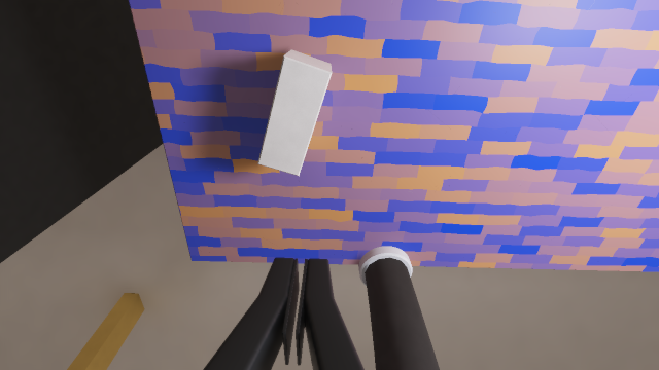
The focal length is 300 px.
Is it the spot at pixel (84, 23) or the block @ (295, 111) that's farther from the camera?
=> spot at pixel (84, 23)
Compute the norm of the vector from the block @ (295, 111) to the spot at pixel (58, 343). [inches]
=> 109.0
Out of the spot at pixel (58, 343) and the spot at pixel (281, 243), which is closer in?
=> spot at pixel (281, 243)
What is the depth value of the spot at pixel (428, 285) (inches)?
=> 70.8
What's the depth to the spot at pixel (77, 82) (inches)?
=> 25.8
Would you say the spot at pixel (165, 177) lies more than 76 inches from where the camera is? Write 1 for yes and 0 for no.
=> 0
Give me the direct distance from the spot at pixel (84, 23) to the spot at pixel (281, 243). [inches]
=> 26.9
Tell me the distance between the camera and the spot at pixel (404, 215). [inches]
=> 18.6
